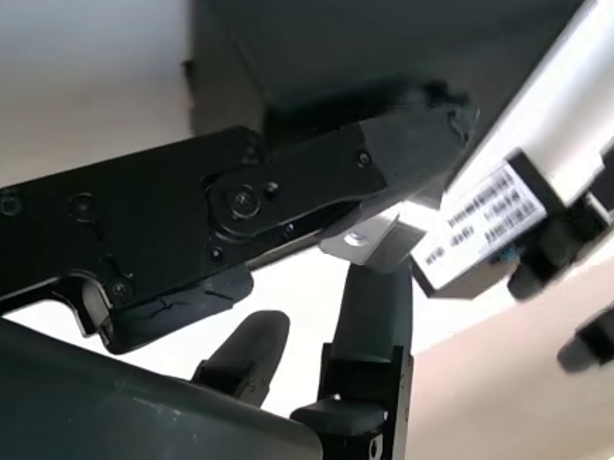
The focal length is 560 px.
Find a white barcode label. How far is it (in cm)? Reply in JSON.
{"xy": [477, 223], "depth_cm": 31.8}
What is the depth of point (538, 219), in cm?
30.2
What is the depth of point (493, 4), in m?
0.124
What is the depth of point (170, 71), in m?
0.150
